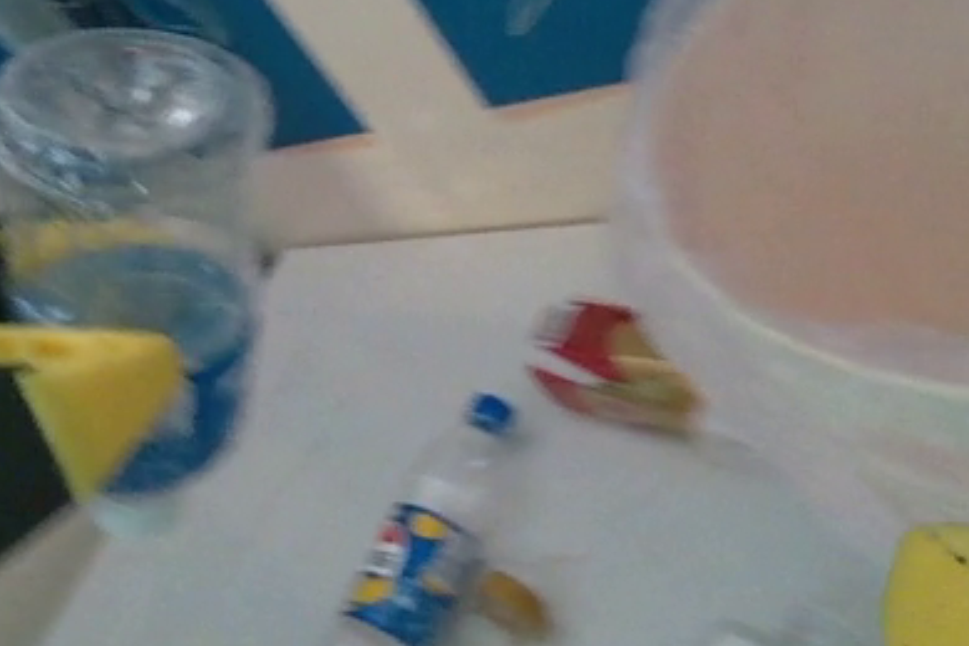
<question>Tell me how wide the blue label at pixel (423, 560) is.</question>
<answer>Roughly 60 millimeters.</answer>
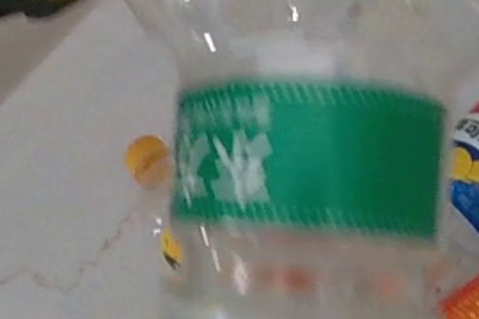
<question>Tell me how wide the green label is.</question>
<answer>Roughly 17 millimeters.</answer>
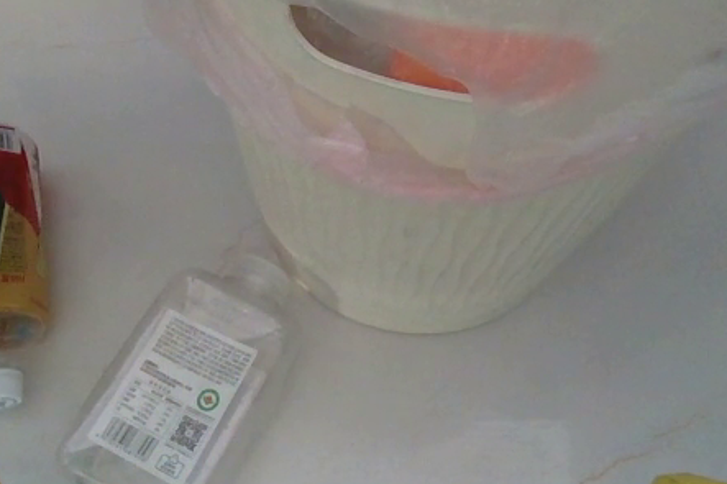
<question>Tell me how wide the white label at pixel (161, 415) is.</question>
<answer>Roughly 58 millimeters.</answer>
